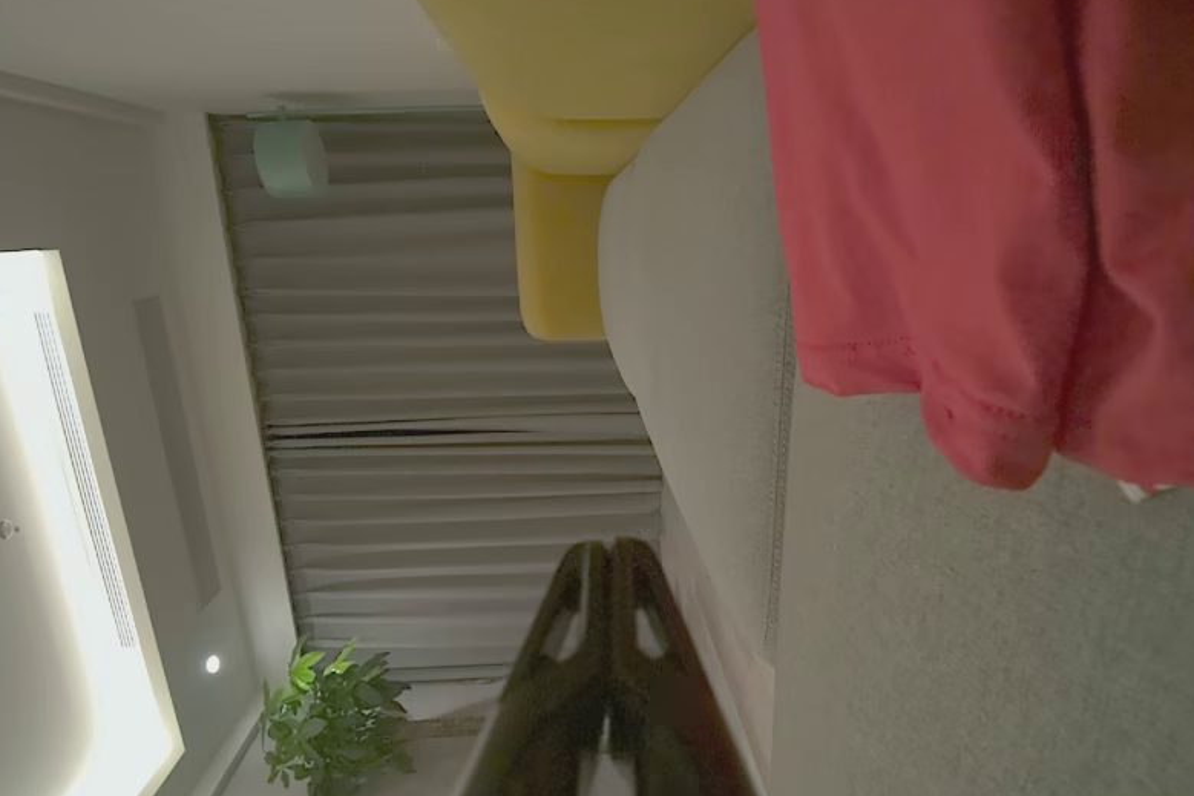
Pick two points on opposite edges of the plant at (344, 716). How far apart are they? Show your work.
Physical span ≈ 69.6 cm
Edge pixels: (270, 775), (392, 679)
Apparent span = √((392 − 270)² + (775 − 679)²) = 155 px
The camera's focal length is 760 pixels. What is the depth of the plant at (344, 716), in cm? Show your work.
Distance from the camera = focal length × physical span / apparent span = 760 × 69.6 / 155 = 341.3 cm
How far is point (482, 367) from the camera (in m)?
3.70
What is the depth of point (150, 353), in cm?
328.2
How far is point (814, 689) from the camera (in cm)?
34.4
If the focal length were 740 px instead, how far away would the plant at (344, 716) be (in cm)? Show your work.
Distance from the camera = focal length × physical span / apparent span = 740 × 69.6 / 155 = 332.3 cm
